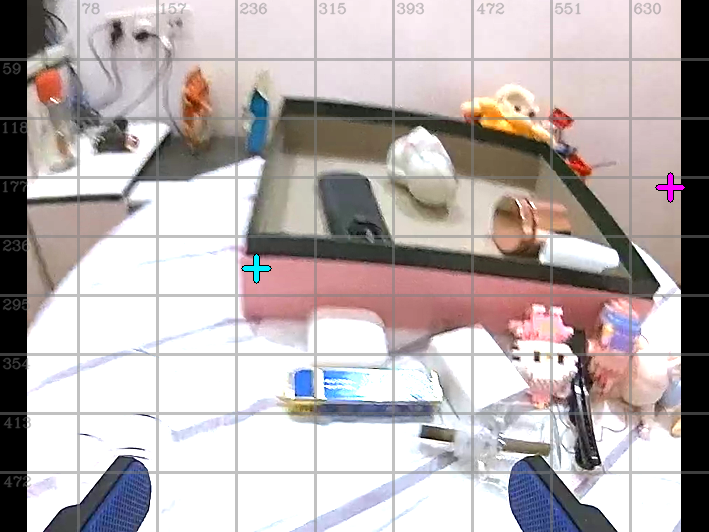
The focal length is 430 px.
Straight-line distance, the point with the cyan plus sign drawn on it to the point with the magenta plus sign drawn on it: 174.1 centimetres.
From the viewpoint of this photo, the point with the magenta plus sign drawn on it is 135.1 centimetres away.
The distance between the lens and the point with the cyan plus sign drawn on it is 23.1 centimetres.
